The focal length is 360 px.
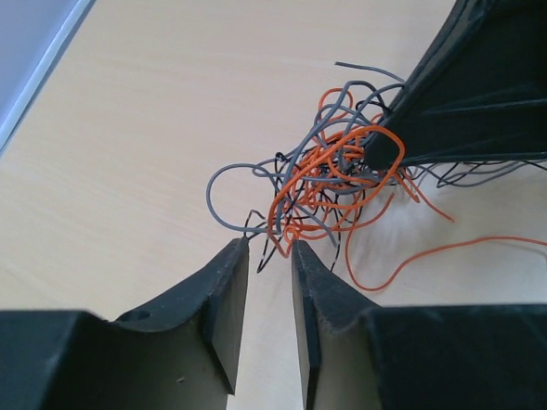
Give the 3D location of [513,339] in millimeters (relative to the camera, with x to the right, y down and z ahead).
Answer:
(22, 12, 32)

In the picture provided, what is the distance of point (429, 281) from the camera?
0.844 ft

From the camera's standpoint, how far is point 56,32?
50.7 centimetres

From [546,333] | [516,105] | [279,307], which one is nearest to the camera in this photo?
[546,333]

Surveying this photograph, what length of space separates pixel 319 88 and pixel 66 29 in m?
0.392

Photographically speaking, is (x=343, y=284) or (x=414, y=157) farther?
(x=414, y=157)

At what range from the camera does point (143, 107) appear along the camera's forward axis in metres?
0.406

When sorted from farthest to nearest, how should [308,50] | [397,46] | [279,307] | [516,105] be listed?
1. [308,50]
2. [397,46]
3. [279,307]
4. [516,105]

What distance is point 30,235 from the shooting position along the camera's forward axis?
1.316 ft

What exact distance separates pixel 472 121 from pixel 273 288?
19.5 cm

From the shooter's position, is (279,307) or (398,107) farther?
(279,307)

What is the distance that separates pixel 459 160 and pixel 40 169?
447 mm

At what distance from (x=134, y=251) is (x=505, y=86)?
320 millimetres

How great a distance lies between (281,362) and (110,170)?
0.267 meters

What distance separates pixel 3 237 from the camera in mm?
413

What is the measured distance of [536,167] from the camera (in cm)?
25.8

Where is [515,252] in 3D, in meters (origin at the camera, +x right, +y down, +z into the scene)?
(0.168, 0.033, 0.245)

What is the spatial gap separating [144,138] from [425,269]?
0.304 metres

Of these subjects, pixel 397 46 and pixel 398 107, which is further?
pixel 397 46

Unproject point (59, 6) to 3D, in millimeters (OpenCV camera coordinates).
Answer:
(-296, -274, 506)

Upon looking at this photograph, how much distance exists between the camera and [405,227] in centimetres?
27.4

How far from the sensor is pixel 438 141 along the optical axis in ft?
0.527

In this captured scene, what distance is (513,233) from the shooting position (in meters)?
0.249
